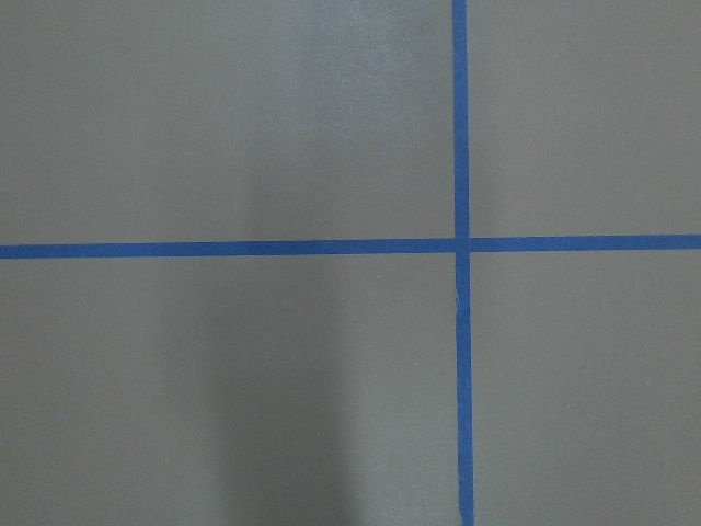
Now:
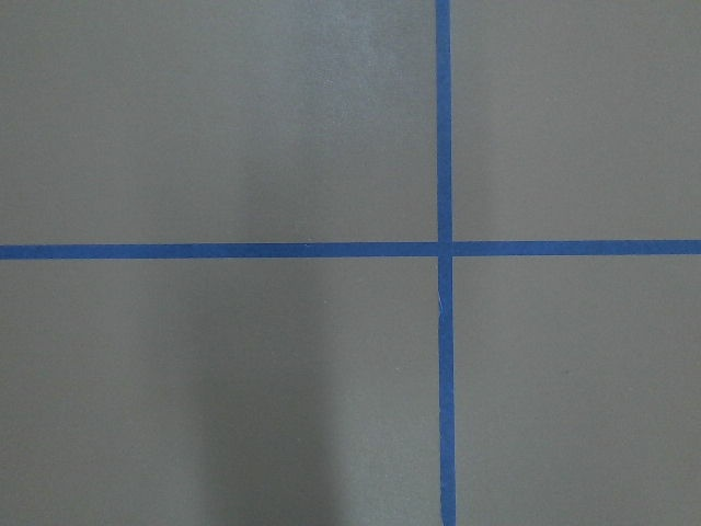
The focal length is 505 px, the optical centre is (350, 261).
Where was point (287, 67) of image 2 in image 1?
[305, 66]
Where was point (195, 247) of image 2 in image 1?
[216, 244]
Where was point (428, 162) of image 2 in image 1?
[445, 159]
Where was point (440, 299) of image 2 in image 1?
[458, 295]
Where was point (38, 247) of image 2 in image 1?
[63, 244]
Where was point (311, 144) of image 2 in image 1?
[329, 142]
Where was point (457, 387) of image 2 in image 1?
[474, 382]
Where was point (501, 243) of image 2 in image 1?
[517, 239]
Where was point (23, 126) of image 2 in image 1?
[47, 127]
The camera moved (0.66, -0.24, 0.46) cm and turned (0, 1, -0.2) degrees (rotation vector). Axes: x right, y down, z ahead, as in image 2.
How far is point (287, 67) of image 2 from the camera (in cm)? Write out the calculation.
Match in image 1: (305, 66)
Lens distortion: small
Corrected for the turn = (305, 66) rotated by (0, -1, 0.2) degrees = (297, 65)
Disparity in x = 297 - 287 = 10 px
Pixels from centre = 297 - 350 = -53 px
Depth = (focal length * move right - pixels from centre * move ahead) / disparity = (505 * 0.66 - (-53) * 0.46) / 10 = (333.3 - (-24.38)) / 10 = 357.68 / 10 = 35.8 cm
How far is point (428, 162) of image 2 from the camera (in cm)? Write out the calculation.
Match in image 1: (445, 159)
Lens distortion: small
Corrected for the turn = (445, 159) rotated by (0, -1, 0.2) degrees = (436, 160)
Disparity in x = 436 - 428 = 8 px, too small to triangulate
Estimated depth ≈ 35.1 cm
